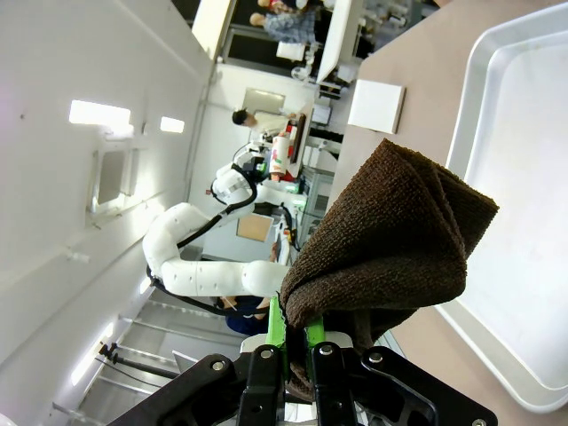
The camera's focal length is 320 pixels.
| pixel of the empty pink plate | not visible |
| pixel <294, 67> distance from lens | 5.7 meters |
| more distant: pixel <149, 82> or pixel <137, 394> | pixel <149, 82> |
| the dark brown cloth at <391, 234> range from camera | 0.1 meters |
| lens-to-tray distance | 0.3 meters |
